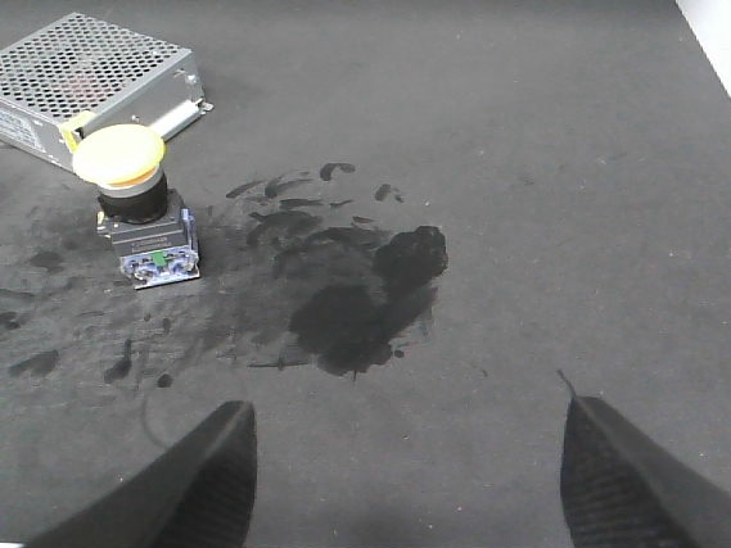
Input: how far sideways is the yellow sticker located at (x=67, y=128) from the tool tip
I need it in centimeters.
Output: left 18.7 centimeters
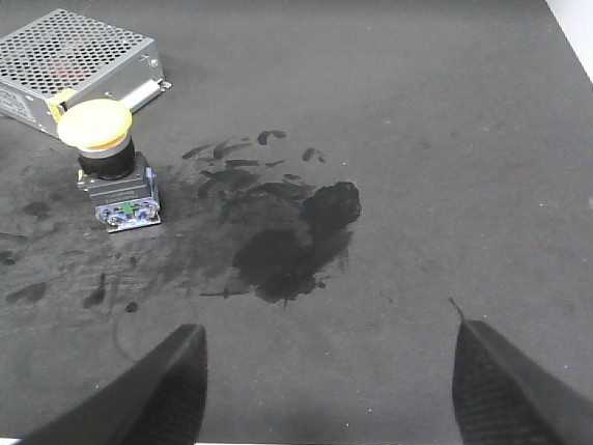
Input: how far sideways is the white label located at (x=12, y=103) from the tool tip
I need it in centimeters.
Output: left 23.6 centimeters
